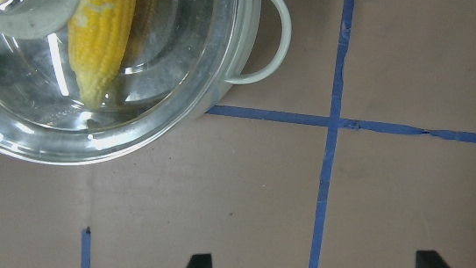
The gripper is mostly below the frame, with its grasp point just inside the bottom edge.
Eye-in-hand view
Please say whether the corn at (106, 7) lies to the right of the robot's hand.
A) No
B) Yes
A) No
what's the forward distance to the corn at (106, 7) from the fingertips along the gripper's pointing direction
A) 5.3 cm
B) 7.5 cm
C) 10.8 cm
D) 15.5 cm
D) 15.5 cm
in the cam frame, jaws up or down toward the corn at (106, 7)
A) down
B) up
B) up
